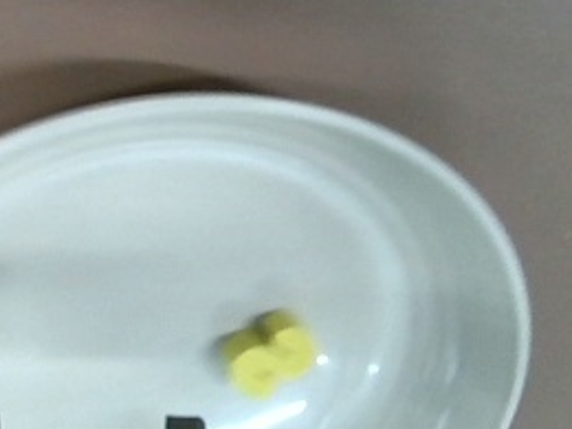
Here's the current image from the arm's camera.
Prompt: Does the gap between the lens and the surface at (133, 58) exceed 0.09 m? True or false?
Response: True

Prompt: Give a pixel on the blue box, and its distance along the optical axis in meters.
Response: I don't see any blue box in this image.

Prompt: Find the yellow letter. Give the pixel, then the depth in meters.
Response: (271, 350), 0.237 m

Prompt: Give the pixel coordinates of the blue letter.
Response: No blue letter in view, so I can't say.

